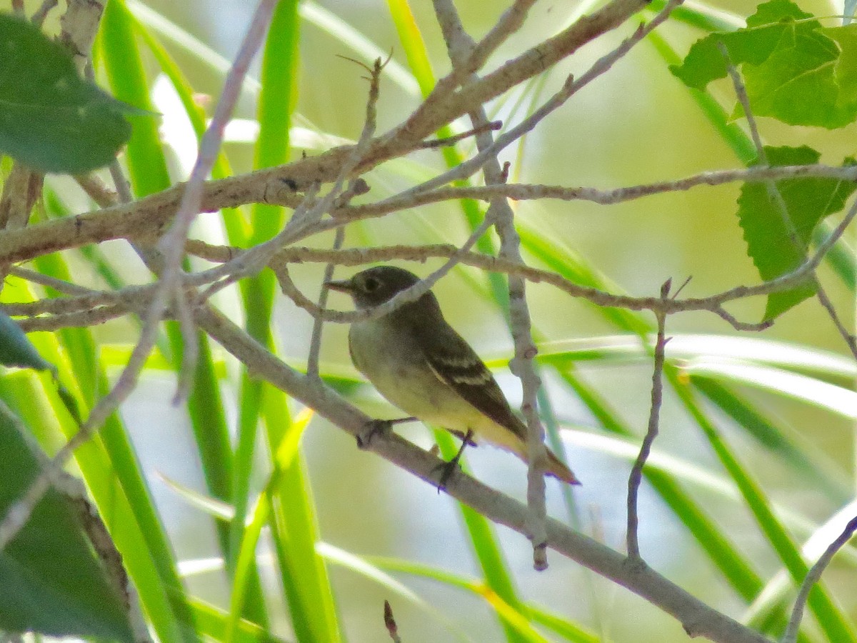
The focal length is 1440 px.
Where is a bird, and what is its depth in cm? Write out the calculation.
Location: (431, 368)
Edge pixels: (343, 280), (568, 483)
Apparent size = sqrt((568 - 343)^2 + (483 - 280)^2) = 303 px
Physical size ≈ 12.5 cm
Depth = focal length * physical size / apparent size = 1440 * 12.5 / 303 = 59.4 cm
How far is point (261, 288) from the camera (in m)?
0.478
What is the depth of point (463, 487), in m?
0.437
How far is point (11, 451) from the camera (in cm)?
32.5
